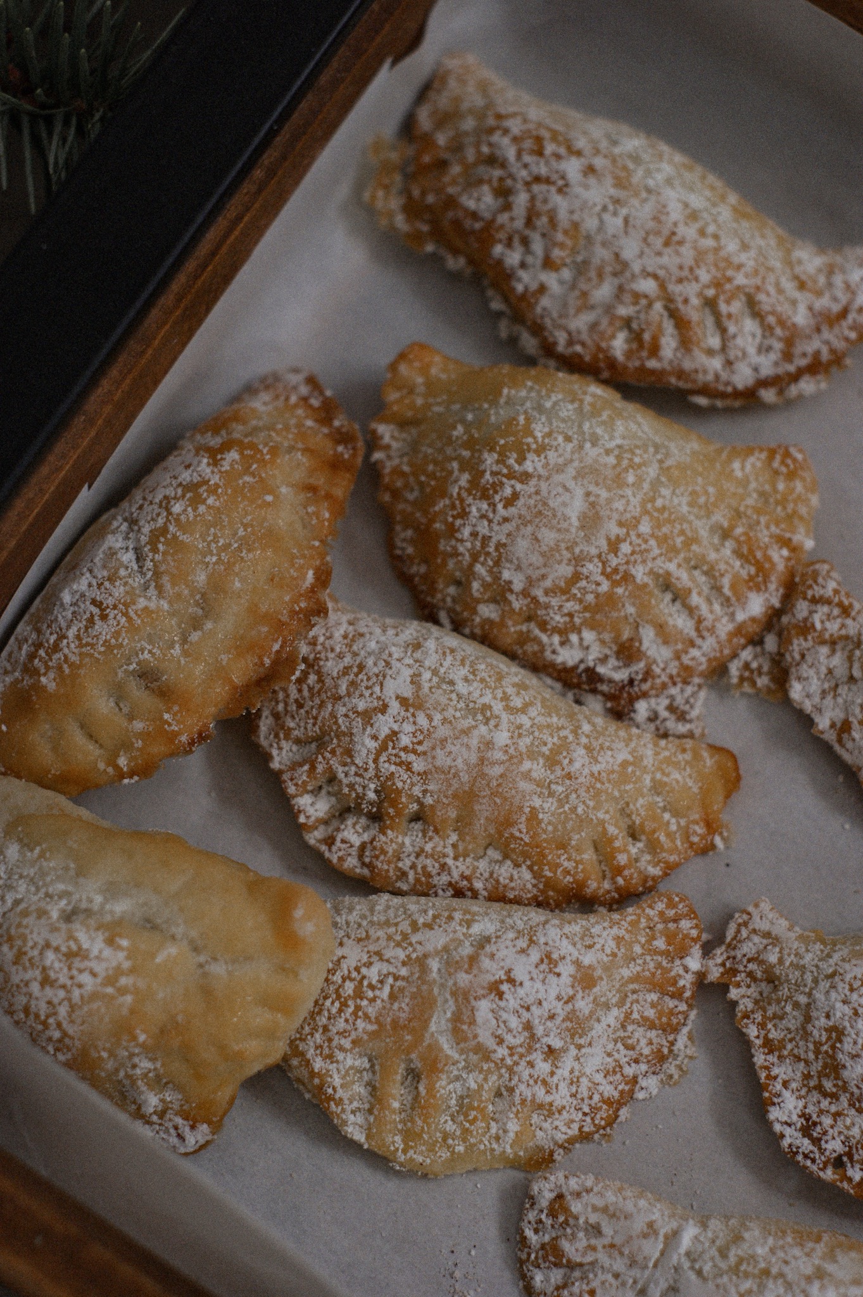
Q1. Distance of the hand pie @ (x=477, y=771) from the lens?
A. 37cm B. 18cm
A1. A

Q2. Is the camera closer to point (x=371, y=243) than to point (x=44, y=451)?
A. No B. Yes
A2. A

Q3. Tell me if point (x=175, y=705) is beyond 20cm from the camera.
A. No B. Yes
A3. B

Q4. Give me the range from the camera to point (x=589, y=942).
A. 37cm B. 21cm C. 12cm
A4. A

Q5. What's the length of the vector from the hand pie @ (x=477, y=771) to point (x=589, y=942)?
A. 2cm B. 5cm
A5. B

